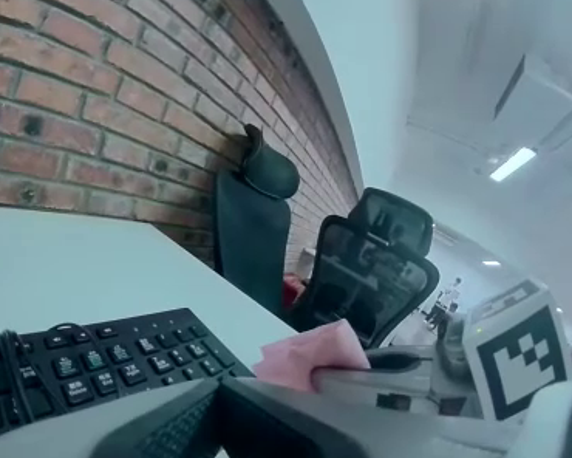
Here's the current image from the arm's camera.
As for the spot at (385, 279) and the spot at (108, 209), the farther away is the spot at (385, 279).
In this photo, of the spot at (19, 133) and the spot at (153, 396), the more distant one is the spot at (19, 133).
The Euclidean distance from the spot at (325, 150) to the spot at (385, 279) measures 0.80 metres.
